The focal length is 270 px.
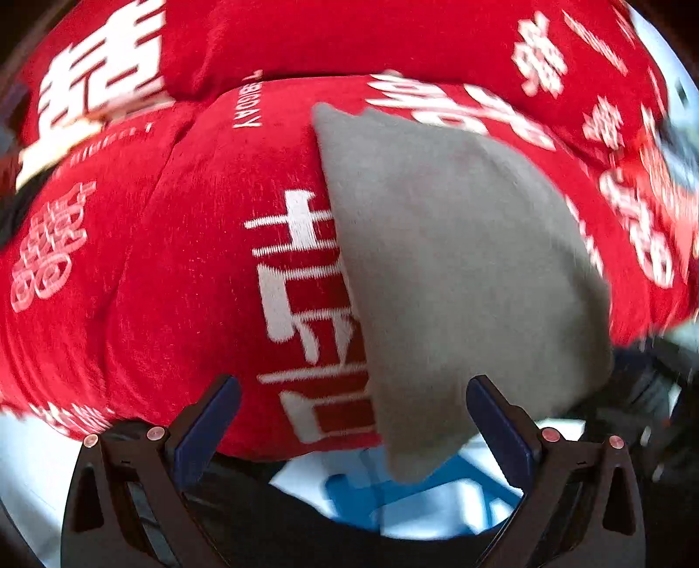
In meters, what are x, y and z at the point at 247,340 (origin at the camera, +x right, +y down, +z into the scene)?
(-0.067, 0.028, 0.166)

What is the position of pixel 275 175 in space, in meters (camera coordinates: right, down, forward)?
(-0.064, -0.102, 0.204)

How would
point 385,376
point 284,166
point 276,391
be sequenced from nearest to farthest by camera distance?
point 385,376
point 276,391
point 284,166

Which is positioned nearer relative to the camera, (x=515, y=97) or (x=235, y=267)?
(x=235, y=267)

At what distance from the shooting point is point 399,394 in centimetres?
13.0

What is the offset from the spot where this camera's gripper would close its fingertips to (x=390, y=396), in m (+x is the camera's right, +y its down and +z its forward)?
(0.020, 0.016, 0.001)

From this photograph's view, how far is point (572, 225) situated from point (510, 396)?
0.16 meters

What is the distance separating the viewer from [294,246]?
7.11 inches

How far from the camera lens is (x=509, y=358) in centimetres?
13.5

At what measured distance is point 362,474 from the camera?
531 millimetres

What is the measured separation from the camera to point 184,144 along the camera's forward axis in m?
0.26

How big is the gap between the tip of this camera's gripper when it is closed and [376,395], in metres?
0.02

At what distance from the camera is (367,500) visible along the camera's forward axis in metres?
0.41

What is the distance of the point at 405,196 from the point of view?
156mm

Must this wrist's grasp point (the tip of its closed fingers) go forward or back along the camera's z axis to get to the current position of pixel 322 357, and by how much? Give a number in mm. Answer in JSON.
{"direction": "forward", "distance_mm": 39}

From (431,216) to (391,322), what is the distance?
6.9 cm

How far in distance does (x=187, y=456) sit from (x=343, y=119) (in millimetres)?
234

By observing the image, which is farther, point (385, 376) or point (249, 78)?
point (249, 78)

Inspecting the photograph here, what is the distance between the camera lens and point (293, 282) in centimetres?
17.4

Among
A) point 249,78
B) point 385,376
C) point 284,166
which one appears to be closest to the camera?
point 385,376

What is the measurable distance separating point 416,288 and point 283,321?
0.283ft

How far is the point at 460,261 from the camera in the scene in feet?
0.47

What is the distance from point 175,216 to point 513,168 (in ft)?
0.98

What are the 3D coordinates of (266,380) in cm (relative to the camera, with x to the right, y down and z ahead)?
(-5.5, 5.5, 16.5)

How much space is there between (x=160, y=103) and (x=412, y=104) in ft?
1.51

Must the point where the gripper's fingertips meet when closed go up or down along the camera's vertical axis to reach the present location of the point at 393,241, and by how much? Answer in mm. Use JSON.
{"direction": "up", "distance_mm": 64}

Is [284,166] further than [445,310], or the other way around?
[284,166]
